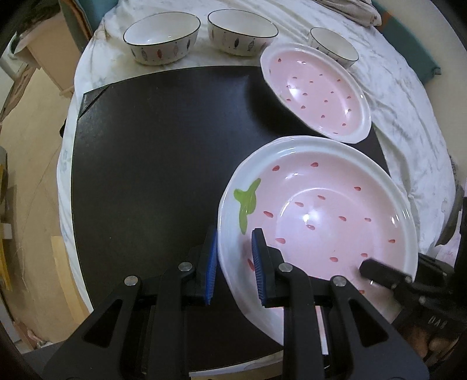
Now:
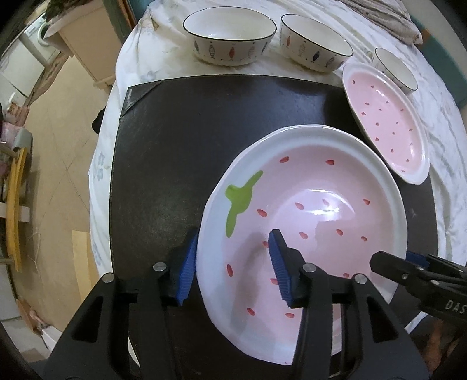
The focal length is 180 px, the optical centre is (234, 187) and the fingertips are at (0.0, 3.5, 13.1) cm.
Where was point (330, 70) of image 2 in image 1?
[255, 53]
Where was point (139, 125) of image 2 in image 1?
[93, 124]
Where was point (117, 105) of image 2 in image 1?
[75, 110]
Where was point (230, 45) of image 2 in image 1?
[157, 48]
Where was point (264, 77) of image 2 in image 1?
[190, 69]
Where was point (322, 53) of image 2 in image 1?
[241, 39]
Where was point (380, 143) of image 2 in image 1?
[306, 111]
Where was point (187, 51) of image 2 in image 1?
[129, 57]
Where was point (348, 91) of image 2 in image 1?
[267, 68]
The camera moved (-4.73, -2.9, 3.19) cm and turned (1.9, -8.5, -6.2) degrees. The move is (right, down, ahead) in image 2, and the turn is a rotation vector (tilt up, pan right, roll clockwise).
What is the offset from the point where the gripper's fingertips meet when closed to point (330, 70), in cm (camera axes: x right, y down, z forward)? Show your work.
Same point in image 1: (255, 53)
Lens distortion: too large to triangulate
Estimated depth ≈ 18.2 cm
Right of the camera ≈ 13.1 cm
Down from the camera ≈ -16.1 cm
Offset = (right, down, depth) − fingertips = (13.1, -16.1, 18.2) − (0.0, 3.5, 13.1) = (13.1, -19.6, 5.1) cm
Is that point where the fingertips would close? no
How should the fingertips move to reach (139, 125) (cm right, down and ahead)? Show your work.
Same point in image 1: (93, 124)
Lens distortion: too large to triangulate
Estimated depth ≈ 15.8 cm
Right of the camera ≈ -9.8 cm
Down from the camera ≈ -6.3 cm
Offset = (right, down, depth) − fingertips = (-9.8, -6.3, 15.8) − (0.0, 3.5, 13.1) = (-9.8, -9.8, 2.7) cm
Is that point where the fingertips would close? no
